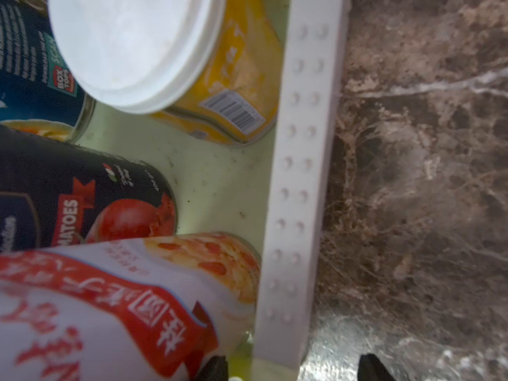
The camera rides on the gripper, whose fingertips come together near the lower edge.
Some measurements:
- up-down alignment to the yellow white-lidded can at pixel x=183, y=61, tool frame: Up by 3.7 inches
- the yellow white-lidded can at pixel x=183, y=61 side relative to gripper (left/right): Left
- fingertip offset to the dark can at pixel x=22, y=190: Left by 3.7 inches / up by 2.3 inches / forward by 0.8 inches
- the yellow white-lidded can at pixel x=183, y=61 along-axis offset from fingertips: 1.1 inches
